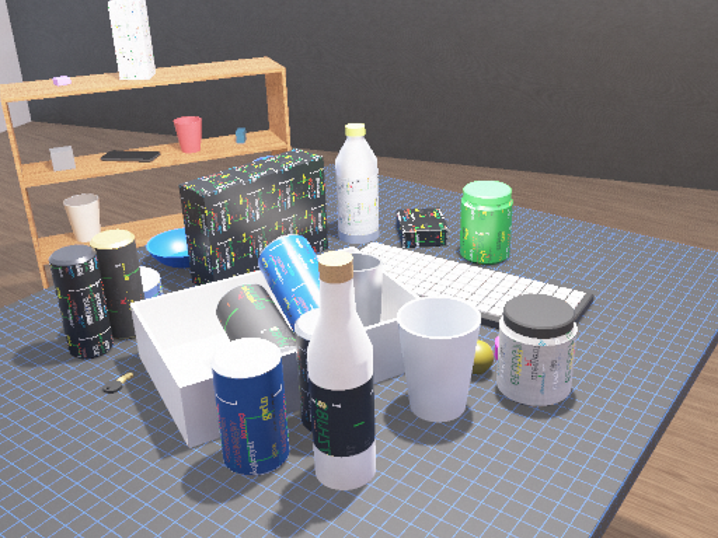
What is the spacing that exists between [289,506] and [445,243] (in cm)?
59.4

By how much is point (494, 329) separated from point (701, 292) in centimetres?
31.4

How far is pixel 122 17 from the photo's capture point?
1.937 metres

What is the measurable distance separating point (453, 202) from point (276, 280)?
580 millimetres

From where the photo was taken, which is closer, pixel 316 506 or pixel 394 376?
pixel 316 506

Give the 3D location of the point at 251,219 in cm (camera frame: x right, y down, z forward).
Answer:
(-15.1, -7.0, 110.9)

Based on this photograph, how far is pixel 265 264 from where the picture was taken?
913 mm

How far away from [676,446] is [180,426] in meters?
1.543

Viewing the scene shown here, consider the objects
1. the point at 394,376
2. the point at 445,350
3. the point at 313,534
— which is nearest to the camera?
the point at 313,534

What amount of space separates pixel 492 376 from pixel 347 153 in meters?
0.452

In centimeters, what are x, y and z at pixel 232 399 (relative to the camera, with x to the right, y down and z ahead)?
(-11.7, 12.1, 73.0)

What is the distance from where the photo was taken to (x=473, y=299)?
3.413 ft

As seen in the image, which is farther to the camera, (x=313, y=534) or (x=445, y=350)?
(x=445, y=350)

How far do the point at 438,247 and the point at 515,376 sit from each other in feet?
1.370

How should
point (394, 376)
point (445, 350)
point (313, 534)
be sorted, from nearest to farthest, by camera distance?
point (313, 534) < point (445, 350) < point (394, 376)

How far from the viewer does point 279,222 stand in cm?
114.7

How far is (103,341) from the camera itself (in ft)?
3.182

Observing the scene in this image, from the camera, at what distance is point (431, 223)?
124.1 centimetres

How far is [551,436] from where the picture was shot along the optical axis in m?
0.809

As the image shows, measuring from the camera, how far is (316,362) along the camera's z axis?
69.6 centimetres

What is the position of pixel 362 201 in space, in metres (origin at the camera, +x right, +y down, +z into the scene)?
(0.006, -0.106, 1.217)

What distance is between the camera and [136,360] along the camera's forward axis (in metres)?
0.966
